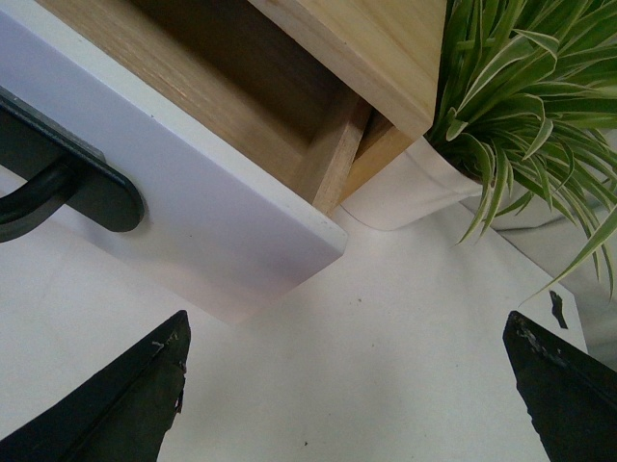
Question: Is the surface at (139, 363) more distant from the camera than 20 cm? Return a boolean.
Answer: false

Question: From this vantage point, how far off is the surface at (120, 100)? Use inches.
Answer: I'd estimate 4 in.

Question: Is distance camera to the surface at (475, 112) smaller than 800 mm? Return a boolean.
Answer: true

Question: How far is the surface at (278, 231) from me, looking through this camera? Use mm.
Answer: The depth is 109 mm.

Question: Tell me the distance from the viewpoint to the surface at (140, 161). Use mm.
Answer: Estimated at 104 mm.

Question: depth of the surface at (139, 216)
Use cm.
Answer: Approximately 12 cm.

